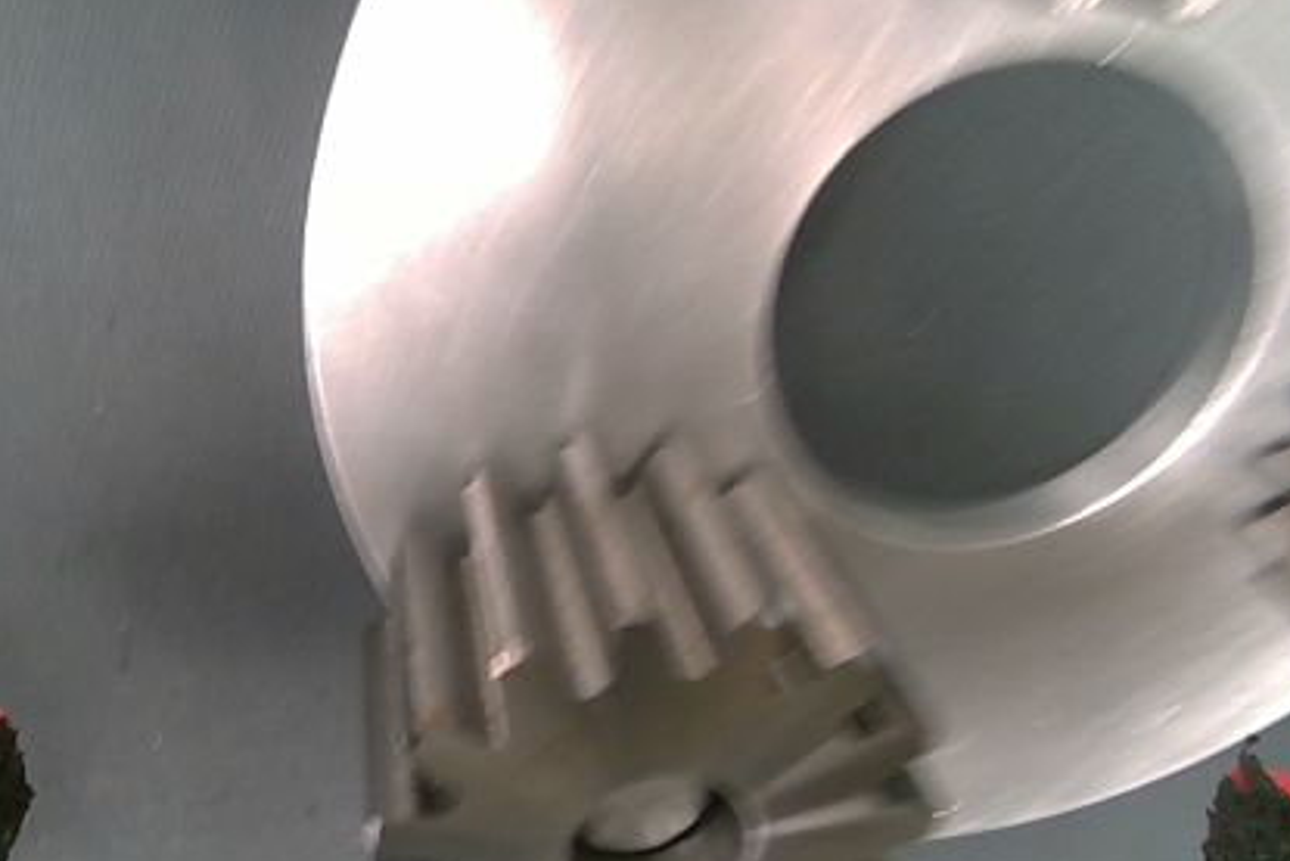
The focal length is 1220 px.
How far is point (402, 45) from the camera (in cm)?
10.3
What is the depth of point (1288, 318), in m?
0.124
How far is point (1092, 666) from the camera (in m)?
0.142
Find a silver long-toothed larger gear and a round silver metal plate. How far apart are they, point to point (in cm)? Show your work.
Silver long-toothed larger gear: at (648, 744), depth ≈ 9.9 cm
Round silver metal plate: at (626, 38), depth ≈ 10.4 cm
Gap in the image plane ≈ 5.9 cm
Depth gap = 10.4 − 9.9 = 0.5 cm
Total distance = √(gap in the image plane² + depth gap²) = √(5.9² + 0.5²) = 5.9 cm
